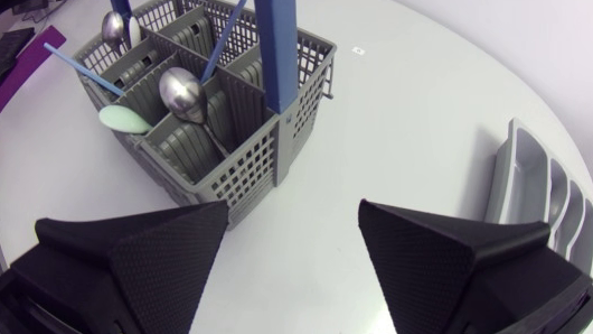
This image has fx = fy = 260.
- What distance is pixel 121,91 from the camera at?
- Around 180 mm.
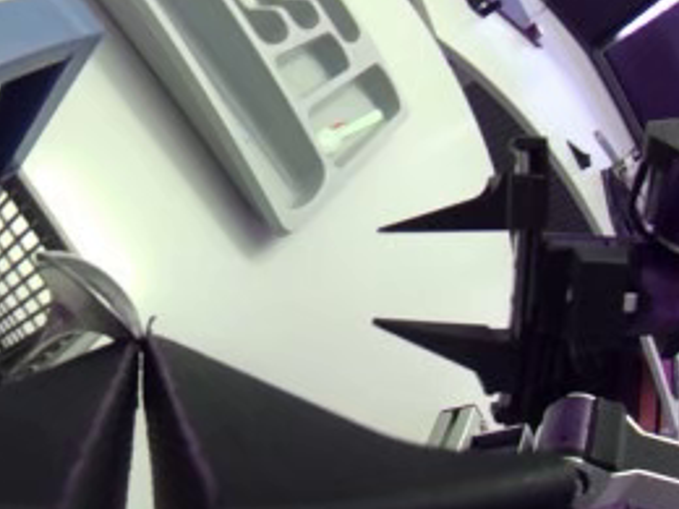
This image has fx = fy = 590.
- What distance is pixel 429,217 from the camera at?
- Around 334 mm.
